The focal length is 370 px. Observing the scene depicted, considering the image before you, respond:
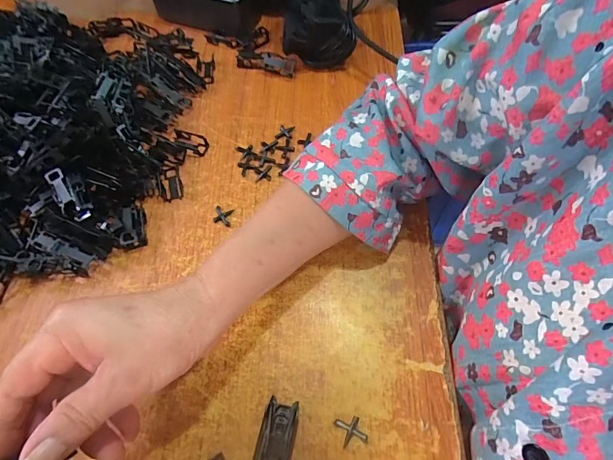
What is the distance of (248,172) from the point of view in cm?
36.6

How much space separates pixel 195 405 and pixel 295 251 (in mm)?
132

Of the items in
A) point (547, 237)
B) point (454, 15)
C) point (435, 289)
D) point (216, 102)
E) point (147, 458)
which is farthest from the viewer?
point (454, 15)

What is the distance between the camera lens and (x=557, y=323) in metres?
0.192

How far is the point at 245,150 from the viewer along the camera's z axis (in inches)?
14.93

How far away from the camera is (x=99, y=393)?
19.4cm

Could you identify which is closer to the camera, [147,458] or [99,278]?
[147,458]

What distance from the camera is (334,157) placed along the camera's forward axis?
0.892 feet

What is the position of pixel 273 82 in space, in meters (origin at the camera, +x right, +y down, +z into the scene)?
(-0.039, -0.172, 0.434)

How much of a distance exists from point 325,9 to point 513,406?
0.399 metres

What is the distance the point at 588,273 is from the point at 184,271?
0.278 m

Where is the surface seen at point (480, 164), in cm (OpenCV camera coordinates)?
(11.6, -4.4, 24.7)

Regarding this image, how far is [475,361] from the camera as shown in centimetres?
24.4

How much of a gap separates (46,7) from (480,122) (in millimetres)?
563

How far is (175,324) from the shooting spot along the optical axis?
211 mm

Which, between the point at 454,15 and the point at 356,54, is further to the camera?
the point at 454,15

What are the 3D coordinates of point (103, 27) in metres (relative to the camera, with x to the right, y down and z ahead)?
(-0.268, -0.266, 0.489)

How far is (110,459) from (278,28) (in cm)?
48.3

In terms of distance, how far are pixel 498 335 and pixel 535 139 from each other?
0.117 m

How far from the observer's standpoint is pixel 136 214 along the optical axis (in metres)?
0.338

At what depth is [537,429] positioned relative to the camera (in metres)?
0.184

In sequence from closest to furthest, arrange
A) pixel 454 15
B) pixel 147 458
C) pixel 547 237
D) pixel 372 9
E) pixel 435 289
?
pixel 547 237
pixel 147 458
pixel 435 289
pixel 372 9
pixel 454 15

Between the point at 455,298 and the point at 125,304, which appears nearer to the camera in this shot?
the point at 125,304
